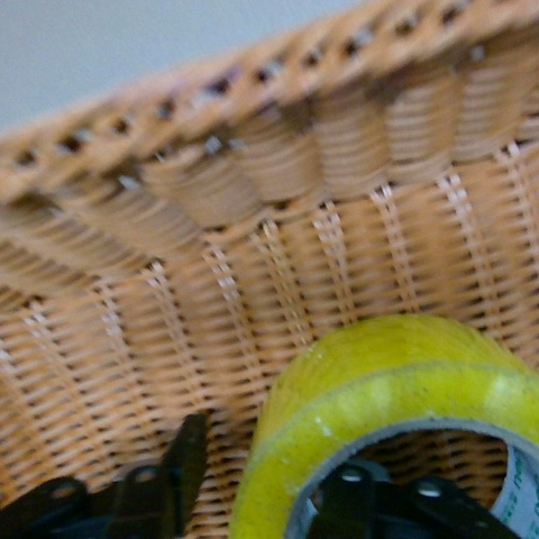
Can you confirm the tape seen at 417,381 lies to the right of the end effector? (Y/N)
Y
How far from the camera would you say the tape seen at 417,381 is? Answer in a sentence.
Looking through the camera, the tape seen at 417,381 is about 4 inches away.
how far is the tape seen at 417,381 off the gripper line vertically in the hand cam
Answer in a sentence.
The gripper's vertical error to the tape seen at 417,381, expressed in its own frame, is 2 inches up.
